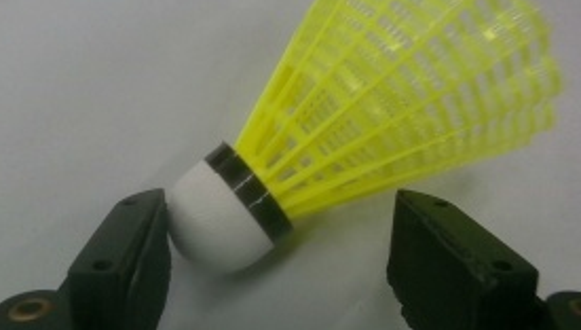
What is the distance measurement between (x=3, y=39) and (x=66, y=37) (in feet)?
0.067

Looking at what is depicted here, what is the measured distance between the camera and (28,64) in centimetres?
13.8

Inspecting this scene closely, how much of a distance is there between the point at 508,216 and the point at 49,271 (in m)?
0.127

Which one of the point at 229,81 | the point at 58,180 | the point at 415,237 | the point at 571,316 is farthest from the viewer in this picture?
the point at 229,81

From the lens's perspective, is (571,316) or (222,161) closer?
(571,316)

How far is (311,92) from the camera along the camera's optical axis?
0.084 metres

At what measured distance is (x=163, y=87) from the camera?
5.56 inches

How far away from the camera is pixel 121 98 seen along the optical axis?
137 millimetres

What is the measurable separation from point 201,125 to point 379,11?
0.070 metres

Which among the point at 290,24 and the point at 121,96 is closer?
the point at 121,96

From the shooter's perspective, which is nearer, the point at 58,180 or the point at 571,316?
the point at 571,316

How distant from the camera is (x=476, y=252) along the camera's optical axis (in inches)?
2.91

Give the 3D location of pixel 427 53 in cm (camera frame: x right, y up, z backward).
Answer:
(2.3, 1.9, -8.2)

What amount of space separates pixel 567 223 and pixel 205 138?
0.106m

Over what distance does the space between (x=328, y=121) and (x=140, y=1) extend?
10.5cm

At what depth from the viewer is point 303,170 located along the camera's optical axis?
8.8 centimetres

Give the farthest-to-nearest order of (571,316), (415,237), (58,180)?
(58,180), (415,237), (571,316)

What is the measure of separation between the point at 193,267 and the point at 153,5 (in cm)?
9.3

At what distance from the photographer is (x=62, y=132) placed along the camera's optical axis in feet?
0.423

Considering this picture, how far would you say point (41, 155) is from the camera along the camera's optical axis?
12.4 cm

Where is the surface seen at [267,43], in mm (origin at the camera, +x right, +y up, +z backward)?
(-8, 40, -155)

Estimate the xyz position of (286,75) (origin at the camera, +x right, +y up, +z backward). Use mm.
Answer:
(-1, 17, -88)

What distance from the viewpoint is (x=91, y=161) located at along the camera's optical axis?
0.126m
